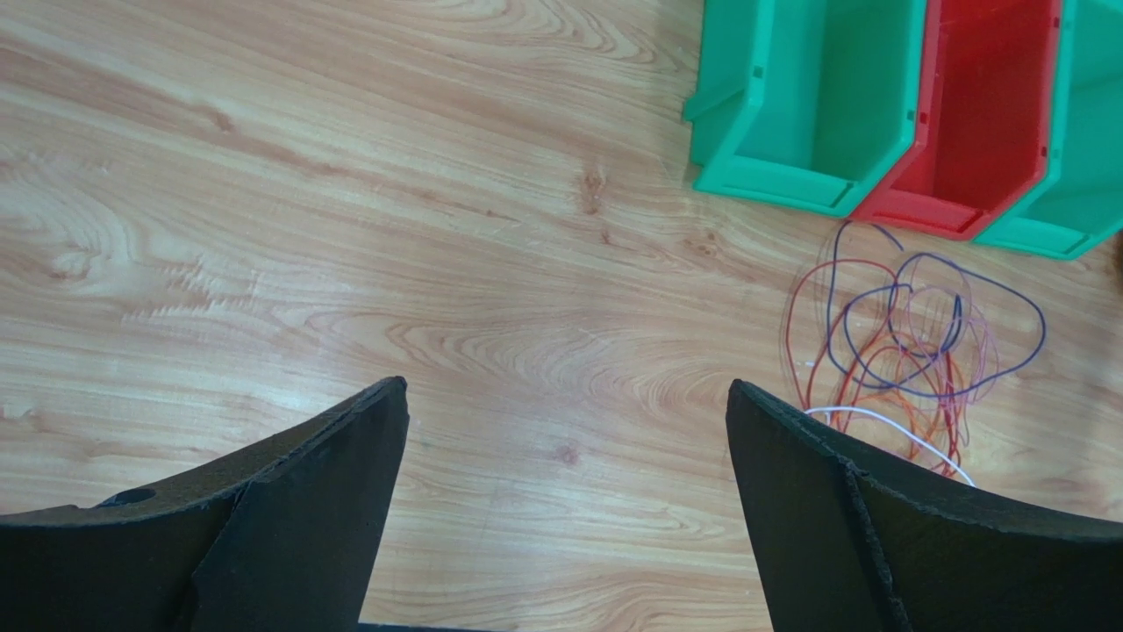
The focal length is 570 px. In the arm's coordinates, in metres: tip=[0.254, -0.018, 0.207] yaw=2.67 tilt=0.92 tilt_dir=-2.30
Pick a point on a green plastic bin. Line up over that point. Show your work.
Green plastic bin: at (801, 106)
Spot straight below the gripper: (461, 353)
Offset right in the picture: about 0.244 m
Offset up in the picture: about 0.177 m
Picture right, in the arm's axes = (cos(yaw), sin(yaw)) = (cos(2.67), sin(2.67)) = (-0.891, 0.454)
Picture up, in the arm's axes = (-sin(yaw), cos(yaw)) = (-0.454, -0.891)
Move = offset right * picture right + offset up * picture up = 0.244 * (-0.891, 0.454) + 0.177 * (-0.454, -0.891) = (-0.298, -0.047) m
Target = tip + move = (0.254, -0.018) + (-0.298, -0.047) = (-0.044, -0.065) m
Distance to move = sqrt((-0.298)^2 + (-0.047)^2) = 0.302 m
Lined up before moving (within 0.02 m)? 0.302 >= 0.02, so no
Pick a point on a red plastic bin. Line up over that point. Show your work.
Red plastic bin: at (969, 169)
Spot straight below the gripper: (461, 353)
Offset right in the picture: about 0.380 m
Offset up in the picture: about 0.138 m
Picture right, in the arm's axes = (cos(yaw), sin(yaw)) = (cos(2.67), sin(2.67)) = (-0.891, 0.454)
Picture up, in the arm's axes = (-sin(yaw), cos(yaw)) = (-0.454, -0.891)
Move = offset right * picture right + offset up * picture up = 0.380 * (-0.891, 0.454) + 0.138 * (-0.454, -0.891) = (-0.401, 0.050) m
Target = tip + move = (0.254, -0.018) + (-0.401, 0.050) = (-0.147, 0.032) m
Distance to move = sqrt((-0.401)^2 + 0.050^2) = 0.404 m
Lined up before moving (within 0.02 m)? 0.404 >= 0.02, so no
